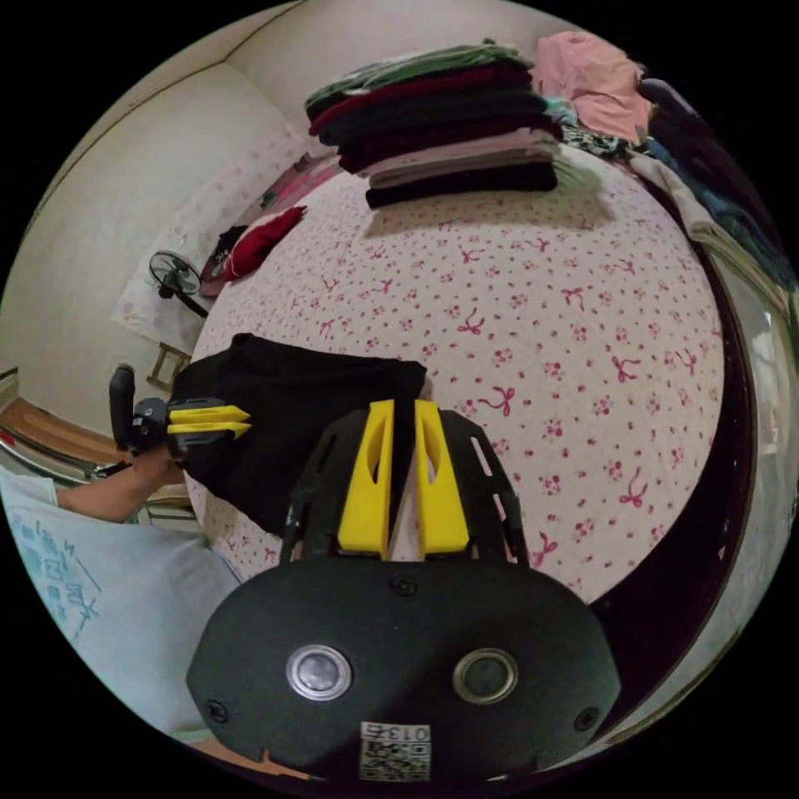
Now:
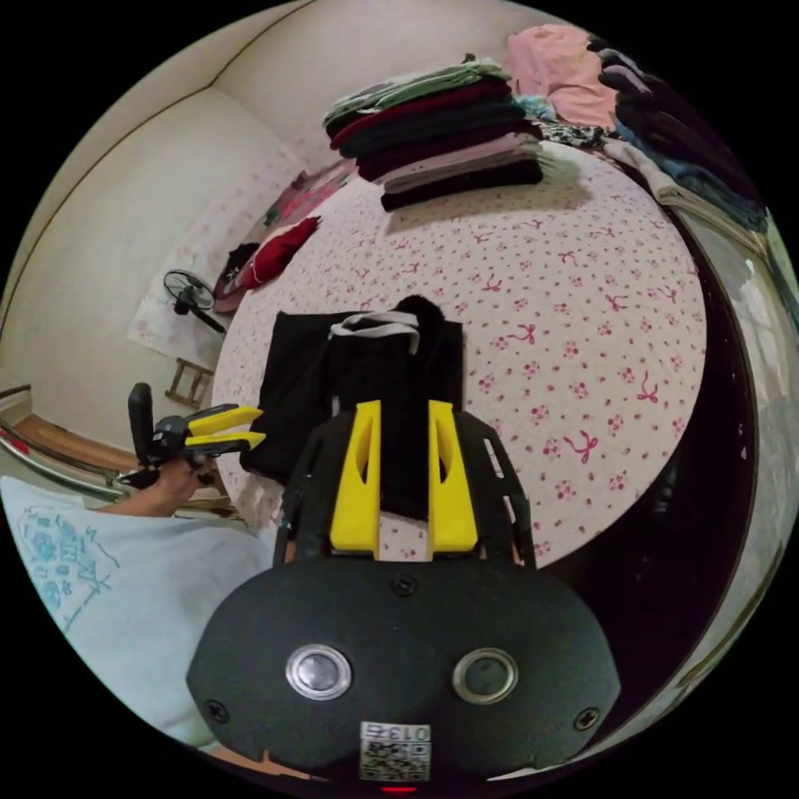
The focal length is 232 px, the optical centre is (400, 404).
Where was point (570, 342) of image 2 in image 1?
[556, 420]
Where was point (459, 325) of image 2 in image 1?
[423, 372]
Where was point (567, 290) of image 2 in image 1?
[565, 345]
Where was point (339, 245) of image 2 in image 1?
[317, 243]
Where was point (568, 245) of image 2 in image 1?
[577, 280]
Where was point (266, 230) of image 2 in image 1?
[258, 214]
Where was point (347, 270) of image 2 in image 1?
[317, 278]
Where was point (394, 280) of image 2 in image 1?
[361, 300]
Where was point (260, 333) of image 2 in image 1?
[229, 335]
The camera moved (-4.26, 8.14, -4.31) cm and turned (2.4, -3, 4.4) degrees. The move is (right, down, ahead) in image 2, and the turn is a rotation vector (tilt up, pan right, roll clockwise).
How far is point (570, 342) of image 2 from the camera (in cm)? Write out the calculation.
Match in image 1: (556, 420)
Lens distortion: too large to triangulate
Depth by eye ≈ 21.8 cm
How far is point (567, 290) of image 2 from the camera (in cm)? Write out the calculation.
Match in image 1: (565, 345)
Lens distortion: too large to triangulate
Depth by eye ≈ 23.3 cm
